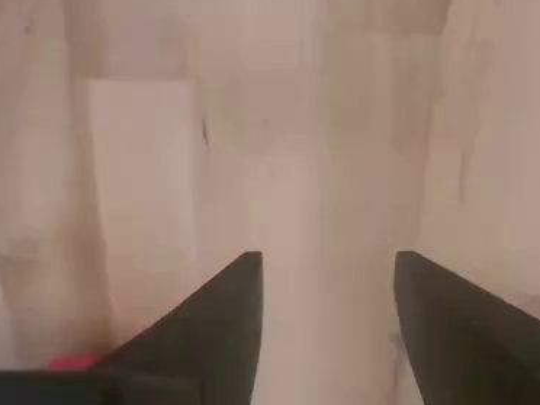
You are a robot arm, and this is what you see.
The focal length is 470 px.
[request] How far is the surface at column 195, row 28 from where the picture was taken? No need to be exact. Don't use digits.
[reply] one hundred seventy-two millimetres
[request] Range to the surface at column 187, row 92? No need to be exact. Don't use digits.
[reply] one hundred eighty millimetres
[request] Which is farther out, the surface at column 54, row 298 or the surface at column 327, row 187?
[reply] the surface at column 54, row 298
